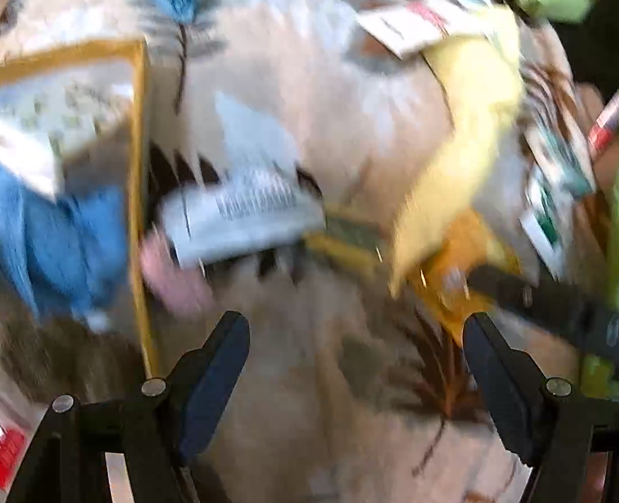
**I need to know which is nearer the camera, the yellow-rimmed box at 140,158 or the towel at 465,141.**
The yellow-rimmed box.

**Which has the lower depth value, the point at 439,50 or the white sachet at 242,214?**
The white sachet at 242,214.

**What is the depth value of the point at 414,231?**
About 7.5 inches.

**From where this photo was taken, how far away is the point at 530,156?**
About 9.5 inches.

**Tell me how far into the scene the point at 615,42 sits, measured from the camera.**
About 8.1 inches.

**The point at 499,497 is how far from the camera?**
About 7.8 inches.

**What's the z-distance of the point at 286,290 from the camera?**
About 7.3 inches.

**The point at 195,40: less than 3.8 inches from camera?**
No.

